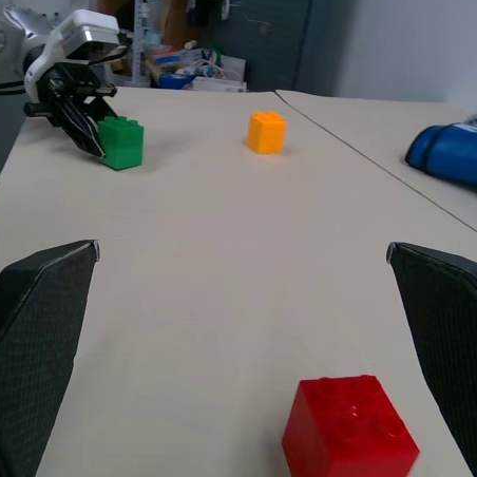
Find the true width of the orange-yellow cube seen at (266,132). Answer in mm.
Somewhere near 40 millimetres.
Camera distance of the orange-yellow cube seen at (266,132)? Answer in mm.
Approximately 460 millimetres.
